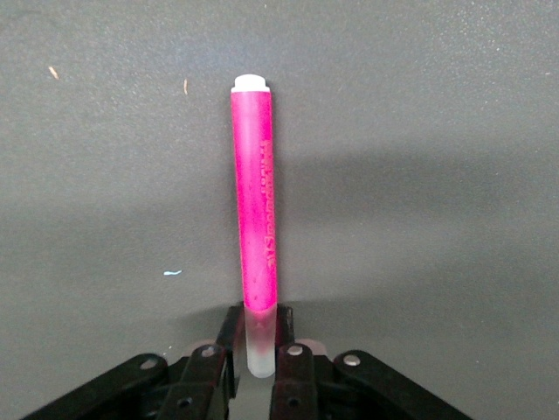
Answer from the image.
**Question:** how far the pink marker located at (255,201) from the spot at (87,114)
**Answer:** Somewhere around 83 mm.

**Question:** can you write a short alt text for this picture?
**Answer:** a bright pink marker between black gripper fingers over a plain grey surface.

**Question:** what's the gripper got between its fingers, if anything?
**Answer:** it has one end of a pink marker between its fingers.

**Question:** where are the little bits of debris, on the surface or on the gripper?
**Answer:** the little bits of debris are on the grey surface.

